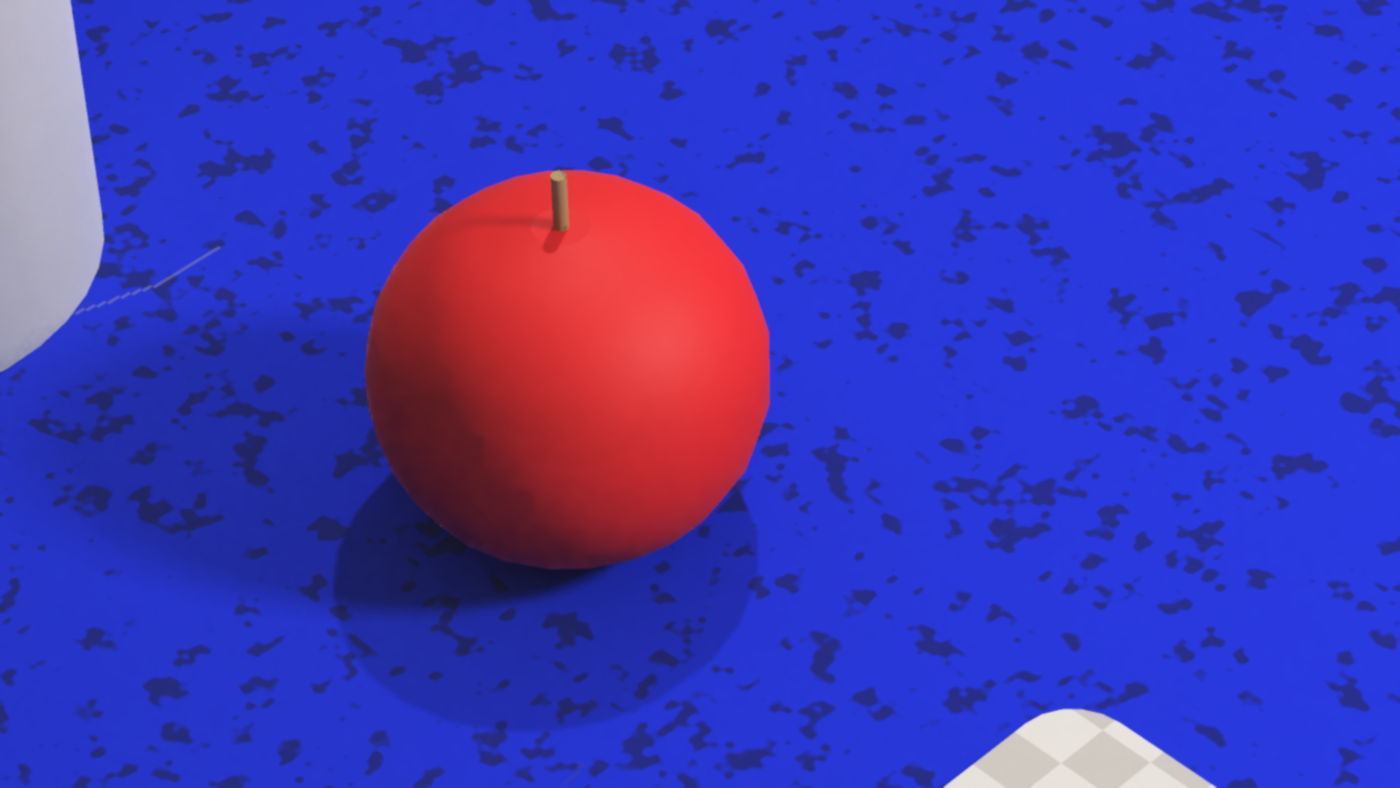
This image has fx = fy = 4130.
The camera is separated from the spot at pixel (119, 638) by 0.666 meters.
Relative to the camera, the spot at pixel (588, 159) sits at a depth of 0.755 meters.
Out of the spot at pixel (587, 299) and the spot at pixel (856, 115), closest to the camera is the spot at pixel (587, 299).
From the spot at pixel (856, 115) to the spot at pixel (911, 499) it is 0.103 meters.
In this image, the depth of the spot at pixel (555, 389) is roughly 0.635 meters.
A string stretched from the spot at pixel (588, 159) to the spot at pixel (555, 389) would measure 0.128 meters.
